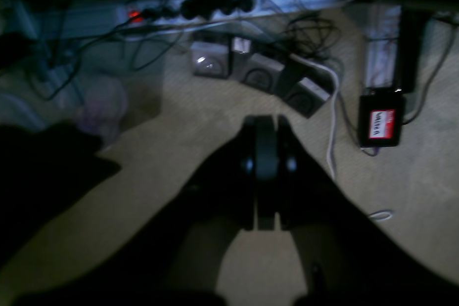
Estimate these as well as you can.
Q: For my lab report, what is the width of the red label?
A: 64 mm
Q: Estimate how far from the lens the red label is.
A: 708 mm
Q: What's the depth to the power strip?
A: 586 mm
